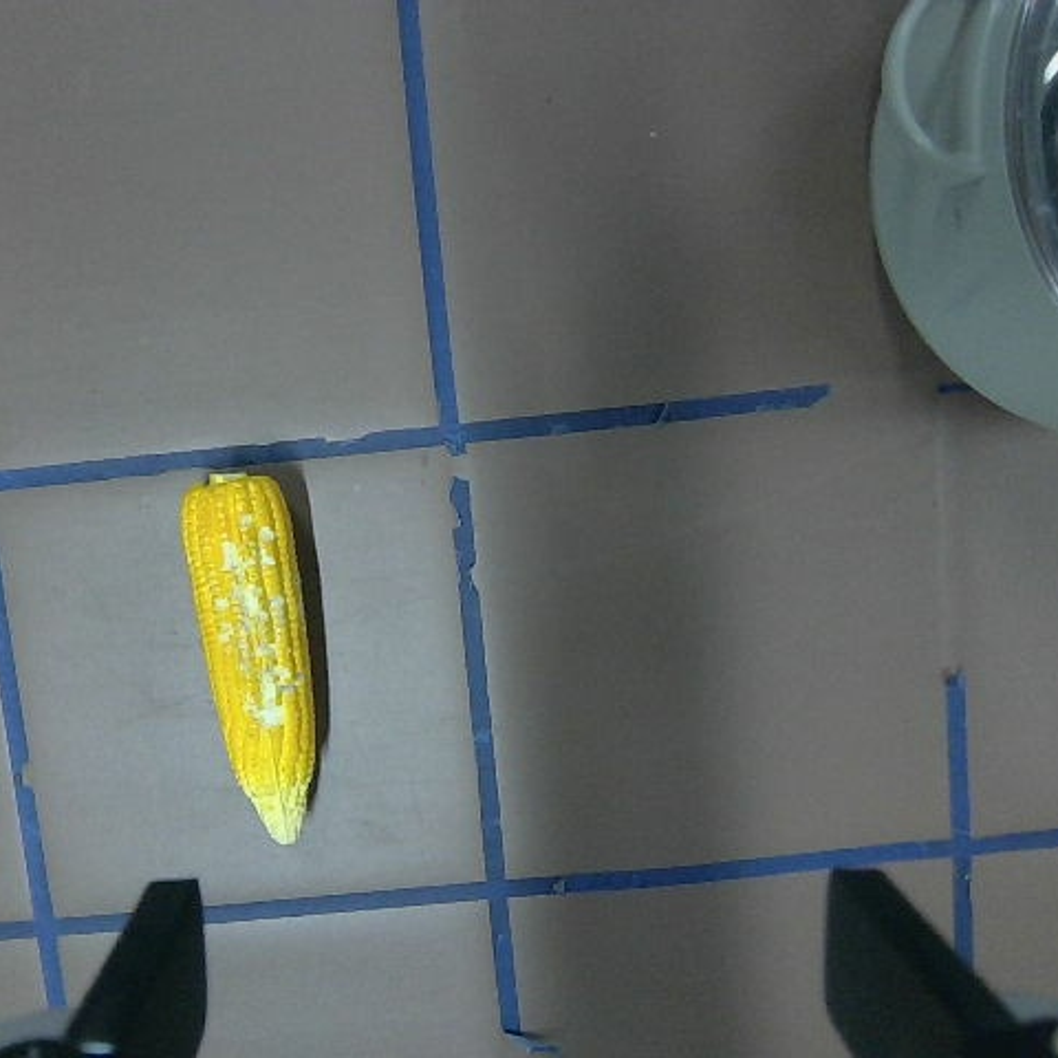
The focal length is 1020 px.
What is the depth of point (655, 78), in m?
0.478
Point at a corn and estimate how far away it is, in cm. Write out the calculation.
Position in the image: (236, 534)
Endpoints: (226, 474), (294, 840)
Apparent size = sqrt((294 - 226)^2 + (840 - 474)^2) = 372 px
Actual size ≈ 18.5 cm
Distance = focal length * actual size / apparent size = 1020 * 18.5 / 372 = 50.7 cm
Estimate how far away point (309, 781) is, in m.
0.503
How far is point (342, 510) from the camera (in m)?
0.508
